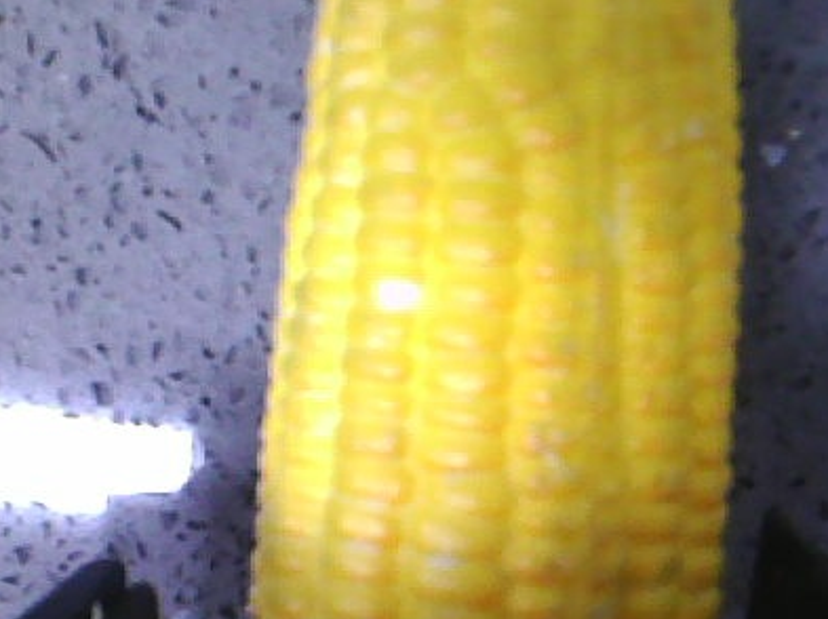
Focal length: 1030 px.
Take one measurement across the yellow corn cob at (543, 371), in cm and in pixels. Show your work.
Physical span ~ 4.3 cm
Opposite edges: (274, 357), (731, 381)
Apparent span = sqrt((731 - 274)**2 + (381 - 357)**2) = 458 px
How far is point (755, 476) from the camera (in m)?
0.136
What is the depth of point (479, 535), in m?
0.087
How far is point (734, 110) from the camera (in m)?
0.102
